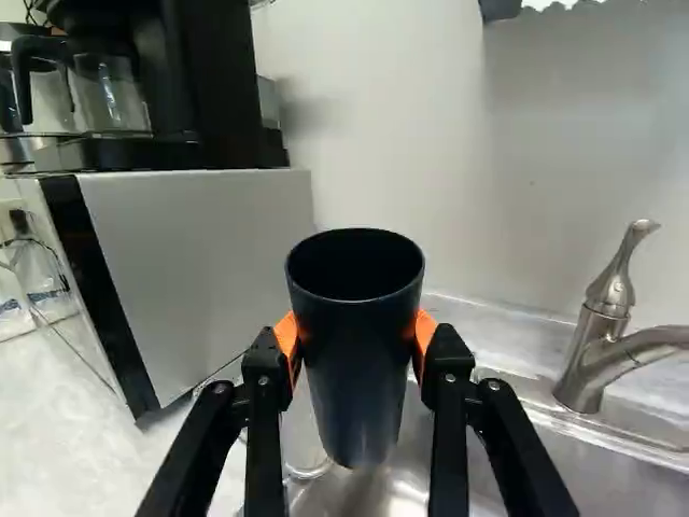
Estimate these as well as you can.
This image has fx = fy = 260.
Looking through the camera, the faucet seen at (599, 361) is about 30.2 cm away.
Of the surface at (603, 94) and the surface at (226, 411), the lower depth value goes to the surface at (226, 411).
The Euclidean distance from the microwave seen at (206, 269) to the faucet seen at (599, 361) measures 51.2 cm.
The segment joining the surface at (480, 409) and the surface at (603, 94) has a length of 44.8 cm.
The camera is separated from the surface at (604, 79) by 31.7 cm.
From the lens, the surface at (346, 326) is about 11.4 cm away.
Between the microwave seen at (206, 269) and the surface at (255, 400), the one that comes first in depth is the surface at (255, 400).
